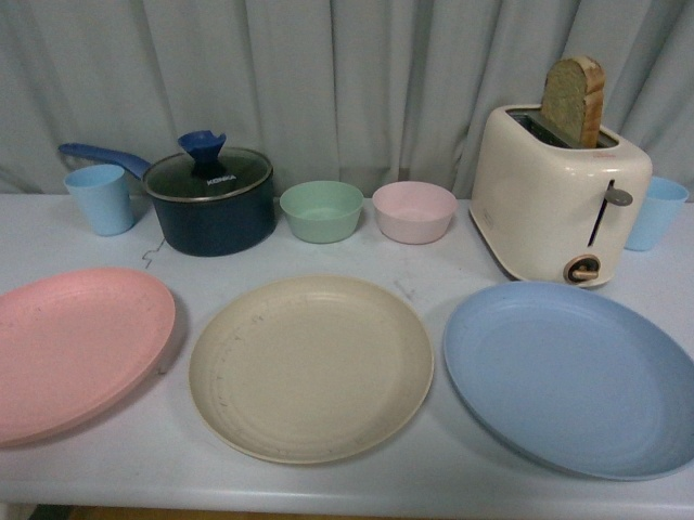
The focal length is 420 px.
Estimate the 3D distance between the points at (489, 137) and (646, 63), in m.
0.216
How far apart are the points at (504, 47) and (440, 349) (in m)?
0.386
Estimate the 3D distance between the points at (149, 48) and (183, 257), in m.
0.273
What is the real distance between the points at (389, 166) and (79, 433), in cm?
50.5
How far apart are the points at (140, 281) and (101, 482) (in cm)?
22.8
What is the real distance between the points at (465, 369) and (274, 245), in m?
0.315
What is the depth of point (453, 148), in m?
0.631
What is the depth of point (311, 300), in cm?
48.2
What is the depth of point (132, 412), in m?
0.371
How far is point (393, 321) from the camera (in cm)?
45.8
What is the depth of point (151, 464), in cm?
36.4
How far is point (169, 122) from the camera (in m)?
0.607
